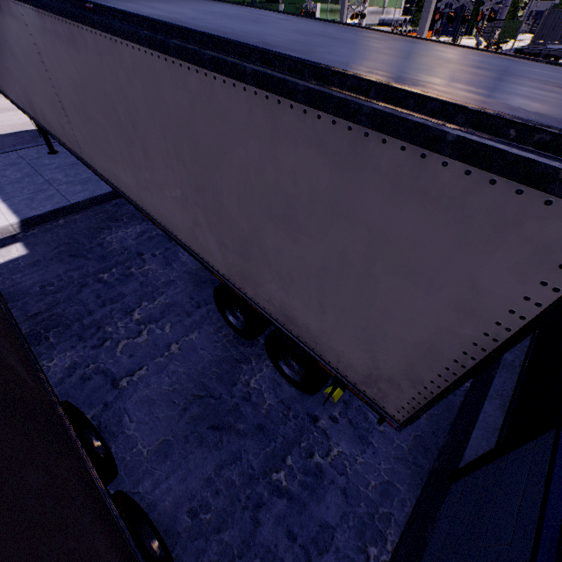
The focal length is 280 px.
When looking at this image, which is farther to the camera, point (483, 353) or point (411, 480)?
point (411, 480)

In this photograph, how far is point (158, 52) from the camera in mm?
2598

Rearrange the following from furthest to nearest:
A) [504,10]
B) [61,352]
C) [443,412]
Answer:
[504,10], [61,352], [443,412]

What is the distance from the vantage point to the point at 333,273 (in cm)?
248

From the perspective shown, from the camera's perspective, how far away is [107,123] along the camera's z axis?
4.26 meters

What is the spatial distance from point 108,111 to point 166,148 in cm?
149

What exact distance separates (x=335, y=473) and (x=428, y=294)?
300cm

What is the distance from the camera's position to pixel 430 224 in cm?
168

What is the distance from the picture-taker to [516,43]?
60125 millimetres

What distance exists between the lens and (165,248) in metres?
6.54

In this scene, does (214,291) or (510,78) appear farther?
(214,291)

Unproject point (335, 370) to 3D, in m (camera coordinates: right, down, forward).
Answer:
(0.63, 1.04, 3.27)

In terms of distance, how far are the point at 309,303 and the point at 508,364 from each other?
105 inches

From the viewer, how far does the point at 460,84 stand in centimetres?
173

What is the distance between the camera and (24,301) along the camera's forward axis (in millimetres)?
5242

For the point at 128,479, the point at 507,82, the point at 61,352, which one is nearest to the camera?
the point at 507,82

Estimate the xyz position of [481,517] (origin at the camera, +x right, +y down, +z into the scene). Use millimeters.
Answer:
(1261, 1488, 1767)

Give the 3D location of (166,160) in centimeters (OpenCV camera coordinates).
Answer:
(-145, -153, 356)

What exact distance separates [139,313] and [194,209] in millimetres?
2636

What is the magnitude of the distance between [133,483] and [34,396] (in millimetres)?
1867

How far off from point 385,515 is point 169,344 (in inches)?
154

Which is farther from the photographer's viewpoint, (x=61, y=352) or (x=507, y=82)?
(x=61, y=352)

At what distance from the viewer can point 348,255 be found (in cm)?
226
